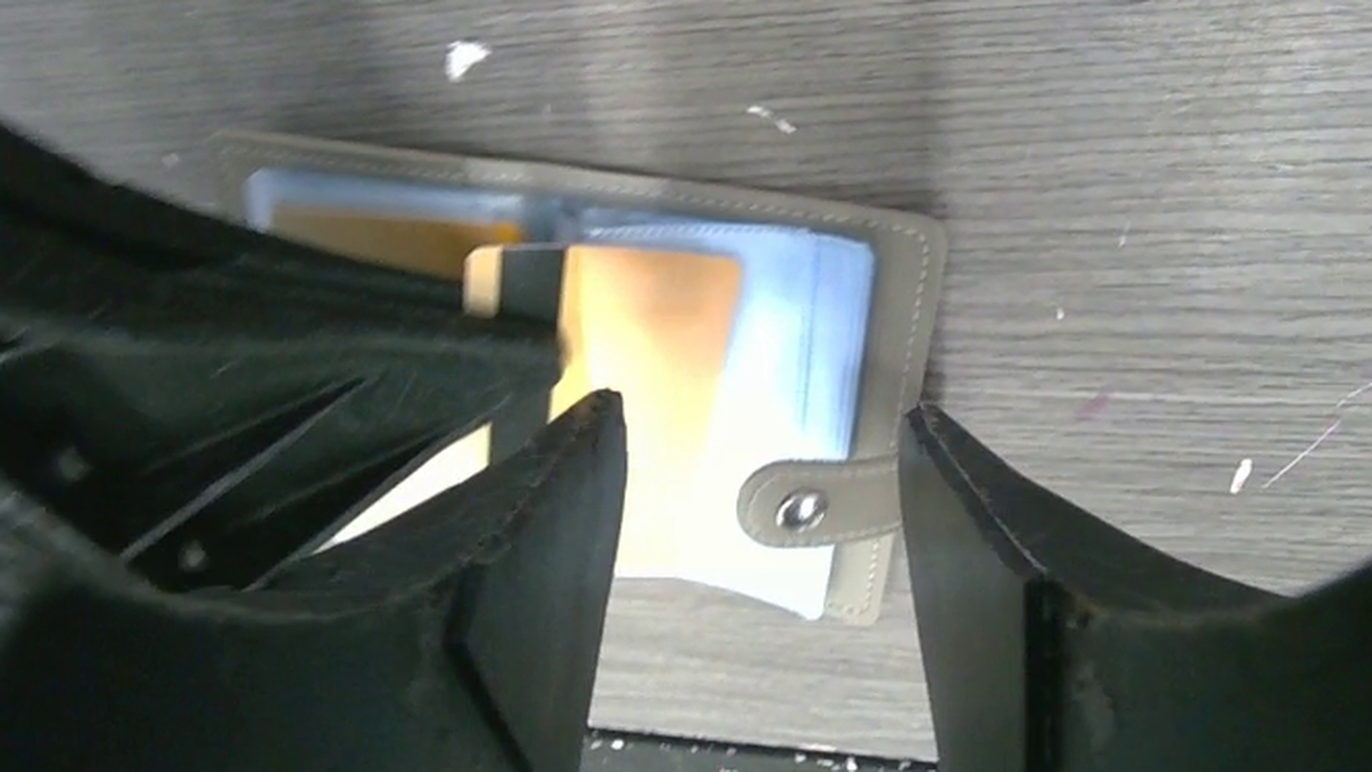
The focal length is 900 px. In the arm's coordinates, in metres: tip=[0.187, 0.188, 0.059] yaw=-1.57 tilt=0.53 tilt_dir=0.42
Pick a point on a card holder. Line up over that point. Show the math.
Card holder: at (814, 503)
Going straight down, the gripper lands at: (809, 328)
Error right in the image ~ 0.006 m
Error up in the image ~ -0.027 m
Image right, in the arm's axes = (cos(yaw), sin(yaw)) = (cos(-1.57), sin(-1.57)) = (0.001, -1.000)
Image up, in the arm's axes = (-sin(yaw), cos(yaw)) = (1.000, 0.001)
Move = error right * image right + error up * image up = 0.006 * (0.001, -1.000) + (-0.027) * (1.000, 0.001) = (-0.027, -0.006) m
Goal = tip + move = (0.187, 0.188) + (-0.027, -0.006) = (0.160, 0.182) m
Distance to move = sqrt((-0.027)**2 + (-0.006)**2) = 0.028 m
Lined up before the move (within 0.02 m)? 0.028 >= 0.02, so no
